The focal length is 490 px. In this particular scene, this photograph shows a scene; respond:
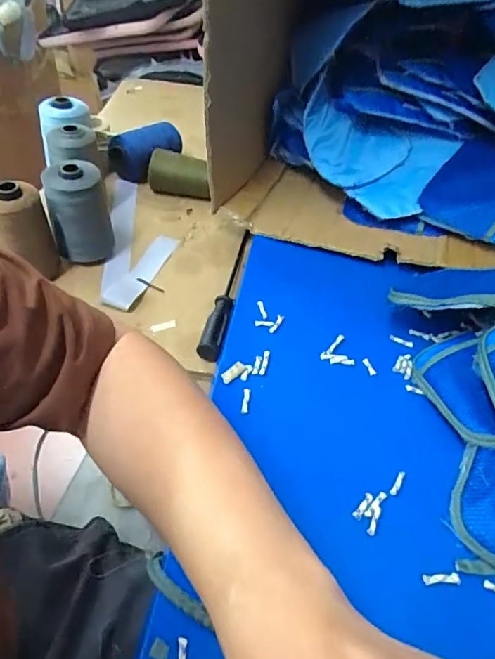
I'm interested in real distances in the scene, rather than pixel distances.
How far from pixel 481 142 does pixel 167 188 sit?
0.453 metres

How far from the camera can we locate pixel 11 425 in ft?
0.947

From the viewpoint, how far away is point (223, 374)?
48.2 centimetres

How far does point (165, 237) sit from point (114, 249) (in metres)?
0.073

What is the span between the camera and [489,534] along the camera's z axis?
37.7cm

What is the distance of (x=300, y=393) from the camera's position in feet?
1.562

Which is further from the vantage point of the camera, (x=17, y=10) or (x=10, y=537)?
(x=17, y=10)

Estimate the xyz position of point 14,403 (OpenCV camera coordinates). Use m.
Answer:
(-0.132, 0.042, 0.274)

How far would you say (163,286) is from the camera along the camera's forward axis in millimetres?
604

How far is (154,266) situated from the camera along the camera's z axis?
2.028 ft

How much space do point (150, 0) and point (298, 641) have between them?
125.7 cm

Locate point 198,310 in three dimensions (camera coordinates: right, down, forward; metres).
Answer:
(-0.058, -0.022, 0.571)

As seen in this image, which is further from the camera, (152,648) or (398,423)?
(398,423)

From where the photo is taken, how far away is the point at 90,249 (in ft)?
1.965

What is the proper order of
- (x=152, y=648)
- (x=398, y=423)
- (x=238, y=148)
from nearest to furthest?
(x=152, y=648), (x=398, y=423), (x=238, y=148)

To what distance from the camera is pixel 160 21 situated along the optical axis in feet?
3.295

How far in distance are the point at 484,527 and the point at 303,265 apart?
1.137 feet

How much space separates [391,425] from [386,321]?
5.53 inches

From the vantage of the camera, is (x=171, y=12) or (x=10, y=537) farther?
(x=171, y=12)

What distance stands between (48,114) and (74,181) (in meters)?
0.193

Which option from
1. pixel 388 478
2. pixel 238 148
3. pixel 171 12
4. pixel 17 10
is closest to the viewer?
pixel 388 478

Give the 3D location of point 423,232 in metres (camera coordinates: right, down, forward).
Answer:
(0.235, -0.130, 0.648)

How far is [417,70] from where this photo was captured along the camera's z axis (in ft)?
2.112
